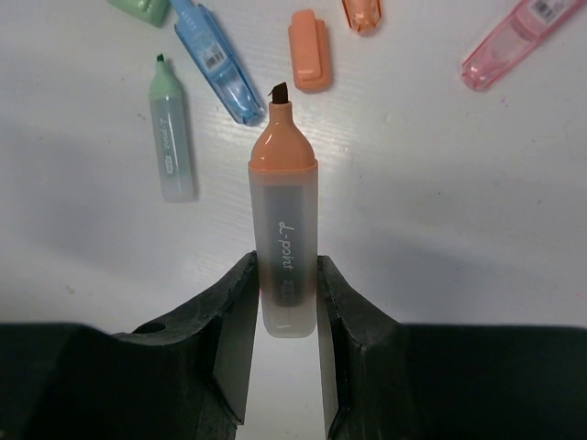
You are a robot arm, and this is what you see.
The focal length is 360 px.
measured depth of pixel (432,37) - 21.8 cm
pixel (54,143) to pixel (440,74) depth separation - 6.5 cm
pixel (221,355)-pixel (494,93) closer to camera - Pixel (221,355)
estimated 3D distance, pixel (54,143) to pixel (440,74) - 29.2 cm
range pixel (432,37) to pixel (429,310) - 17.4 cm
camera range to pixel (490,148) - 22.0 cm
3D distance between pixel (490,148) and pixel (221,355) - 20.8 cm
